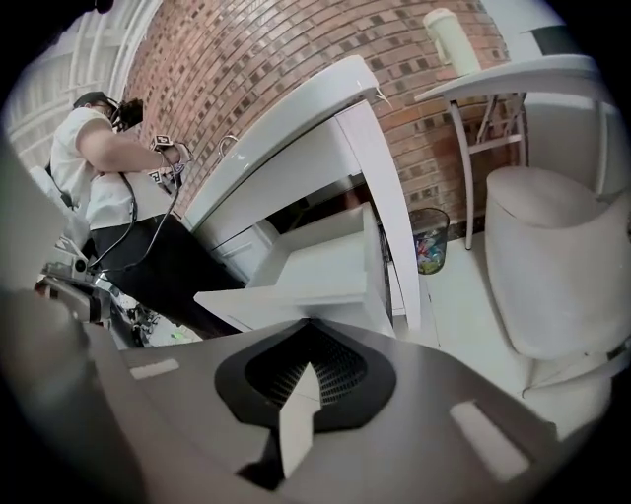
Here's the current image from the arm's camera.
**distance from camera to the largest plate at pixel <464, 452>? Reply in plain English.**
I can't see the largest plate here.

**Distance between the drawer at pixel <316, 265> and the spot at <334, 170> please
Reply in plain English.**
The drawer at pixel <316, 265> and the spot at <334, 170> sit about 0.190 metres from each other.

